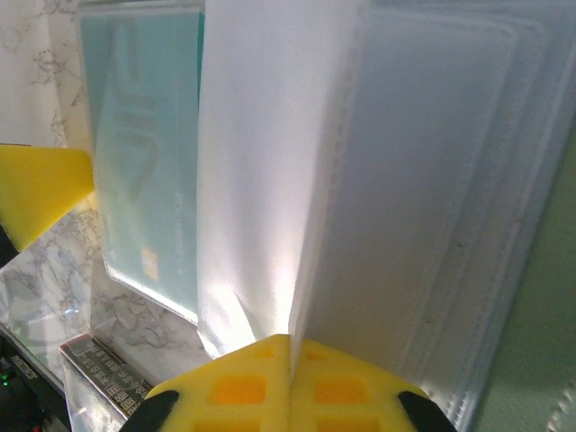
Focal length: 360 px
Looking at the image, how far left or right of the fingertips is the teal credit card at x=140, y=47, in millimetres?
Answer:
I'd say 41 millimetres to the left.
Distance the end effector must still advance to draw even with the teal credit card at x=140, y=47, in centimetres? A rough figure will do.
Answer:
About 4 centimetres, forward only.
